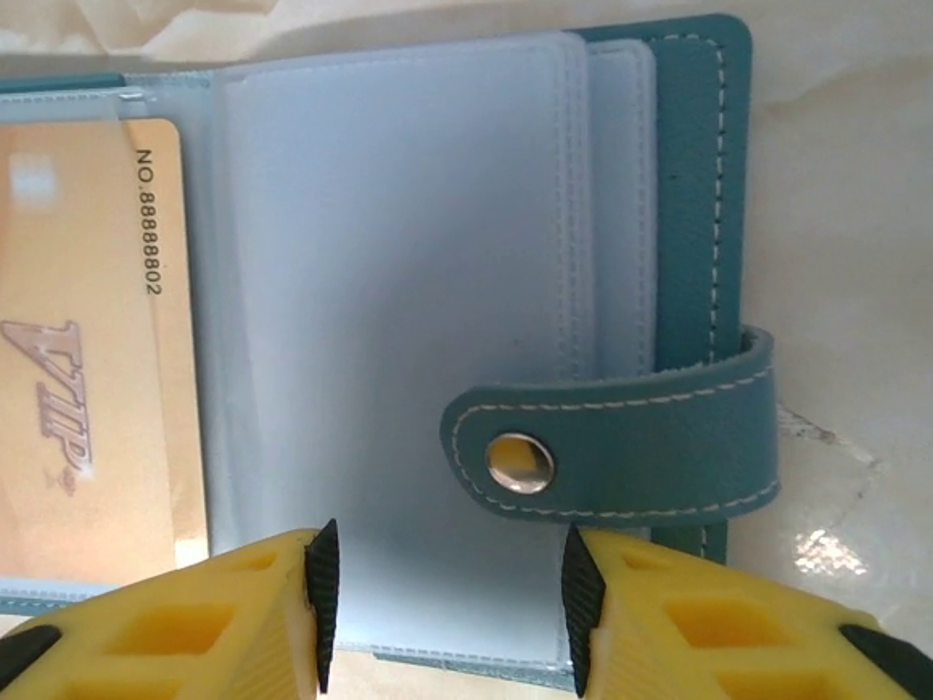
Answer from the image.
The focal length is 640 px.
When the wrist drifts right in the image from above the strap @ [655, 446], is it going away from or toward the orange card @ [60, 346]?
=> away from
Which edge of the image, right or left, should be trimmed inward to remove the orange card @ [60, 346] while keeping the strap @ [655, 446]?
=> left
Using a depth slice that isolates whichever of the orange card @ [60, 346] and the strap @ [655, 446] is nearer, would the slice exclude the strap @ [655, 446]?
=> no
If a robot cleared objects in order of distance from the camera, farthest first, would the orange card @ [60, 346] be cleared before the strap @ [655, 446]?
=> yes
